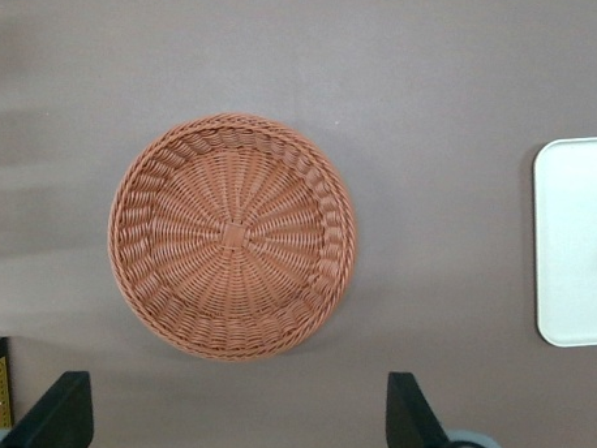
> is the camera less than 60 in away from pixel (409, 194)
yes
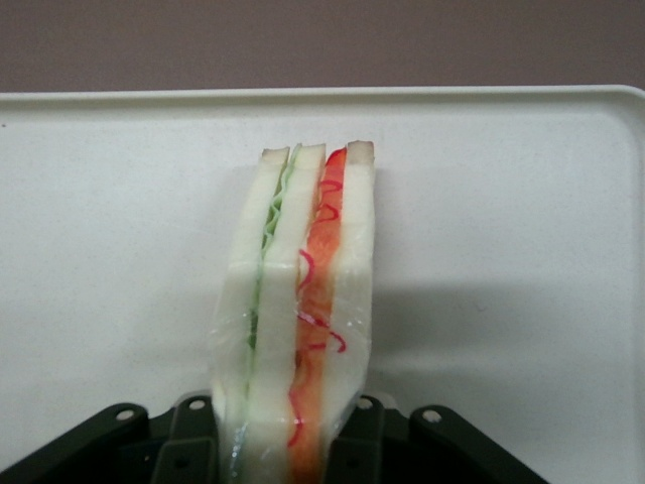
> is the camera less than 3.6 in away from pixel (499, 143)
no
